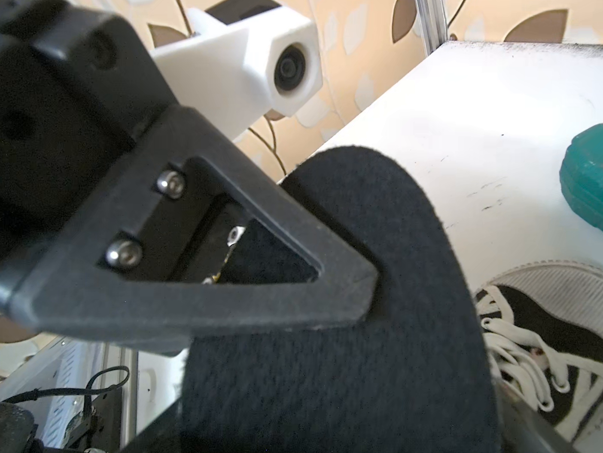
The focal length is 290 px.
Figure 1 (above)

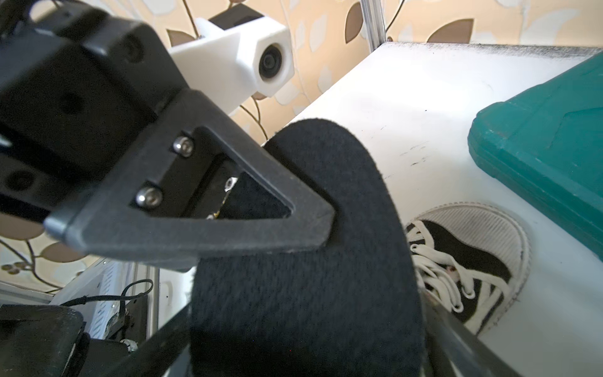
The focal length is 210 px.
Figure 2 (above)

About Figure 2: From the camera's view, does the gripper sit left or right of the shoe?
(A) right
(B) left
B
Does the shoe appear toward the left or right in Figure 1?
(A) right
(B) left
A
